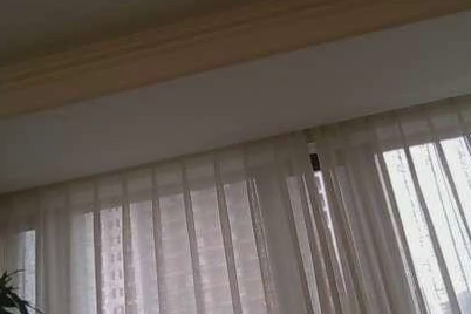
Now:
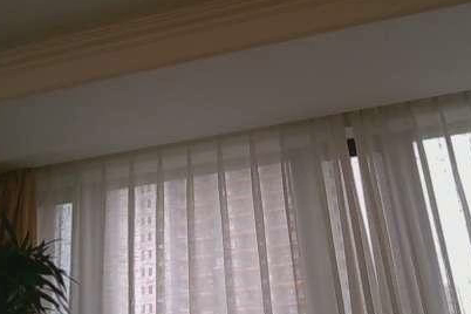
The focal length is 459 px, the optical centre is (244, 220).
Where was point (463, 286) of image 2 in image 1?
[430, 293]
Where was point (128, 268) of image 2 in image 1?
[96, 294]
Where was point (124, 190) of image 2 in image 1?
[89, 215]
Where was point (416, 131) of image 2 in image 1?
[376, 144]
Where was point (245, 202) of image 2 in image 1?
[212, 219]
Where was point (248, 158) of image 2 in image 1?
[213, 177]
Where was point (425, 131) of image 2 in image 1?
[385, 144]
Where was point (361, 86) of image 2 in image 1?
[320, 102]
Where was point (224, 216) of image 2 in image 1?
[191, 234]
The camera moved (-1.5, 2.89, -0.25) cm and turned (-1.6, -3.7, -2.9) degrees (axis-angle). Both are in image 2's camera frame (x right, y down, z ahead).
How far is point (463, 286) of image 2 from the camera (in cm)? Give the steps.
Same point in image 1: (430, 293)
Lens distortion: small
Without the rotation = (430, 293) rotated by (1.6, 3.7, 2.9) degrees = (461, 292)
Shift in y = 292 - 286 = 6 px, too small to triangulate
Depth by eye ~ 225.3 cm
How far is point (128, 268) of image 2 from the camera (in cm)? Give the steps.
Same point in image 1: (96, 294)
Lens distortion: small
Without the rotation = (96, 294) rotated by (1.6, 3.7, 2.9) degrees = (125, 273)
Shift in y = 273 - 268 = 5 px, too small to triangulate
Depth by eye ~ 262.1 cm
